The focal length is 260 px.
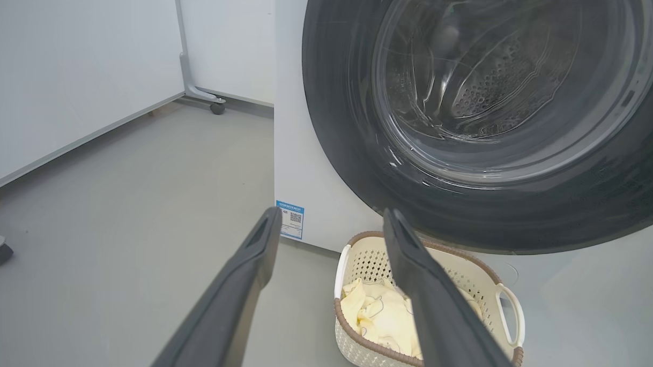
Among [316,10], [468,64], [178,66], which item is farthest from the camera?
[178,66]

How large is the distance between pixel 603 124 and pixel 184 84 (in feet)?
4.21

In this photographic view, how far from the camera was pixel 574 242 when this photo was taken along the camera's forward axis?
0.37 metres

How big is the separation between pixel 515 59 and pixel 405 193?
0.823 feet

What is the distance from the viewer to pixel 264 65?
1.02 metres

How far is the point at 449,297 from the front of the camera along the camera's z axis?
6.9 cm

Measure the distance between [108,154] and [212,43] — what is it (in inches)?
21.69

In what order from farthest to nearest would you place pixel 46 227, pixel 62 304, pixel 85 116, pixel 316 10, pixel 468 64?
pixel 85 116 → pixel 46 227 → pixel 62 304 → pixel 468 64 → pixel 316 10

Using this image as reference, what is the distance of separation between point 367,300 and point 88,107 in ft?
3.07

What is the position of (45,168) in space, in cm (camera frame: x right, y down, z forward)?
(-84.9, -4.5, 77.3)

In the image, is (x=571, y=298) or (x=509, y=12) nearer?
(x=509, y=12)

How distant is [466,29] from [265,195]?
61.1cm

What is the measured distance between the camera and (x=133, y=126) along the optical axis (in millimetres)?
1023

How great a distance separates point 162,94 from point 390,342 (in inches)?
44.07

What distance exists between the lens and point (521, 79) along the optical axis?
0.37 meters

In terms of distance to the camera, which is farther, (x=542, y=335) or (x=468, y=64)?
(x=542, y=335)

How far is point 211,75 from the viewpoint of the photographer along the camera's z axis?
43.45 inches

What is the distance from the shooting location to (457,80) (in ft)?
1.31

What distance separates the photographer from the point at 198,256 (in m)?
0.59

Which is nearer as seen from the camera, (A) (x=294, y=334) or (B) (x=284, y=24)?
(B) (x=284, y=24)

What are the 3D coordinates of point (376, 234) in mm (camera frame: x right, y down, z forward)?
(98, 101, 522)

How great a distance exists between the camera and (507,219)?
15.84 inches

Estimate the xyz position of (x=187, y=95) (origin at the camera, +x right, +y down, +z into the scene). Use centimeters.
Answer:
(-60.2, -38.2, 114.1)
